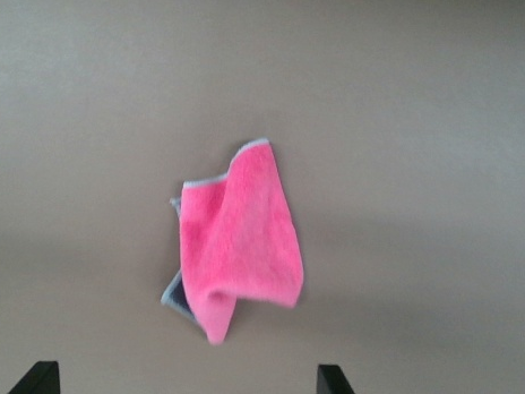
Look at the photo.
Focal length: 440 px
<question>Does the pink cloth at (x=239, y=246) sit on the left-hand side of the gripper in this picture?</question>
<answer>no</answer>
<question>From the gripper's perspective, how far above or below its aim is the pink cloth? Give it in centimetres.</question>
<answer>up 0.7 cm</answer>
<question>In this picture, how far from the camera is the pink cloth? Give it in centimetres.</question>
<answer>38.0 cm</answer>
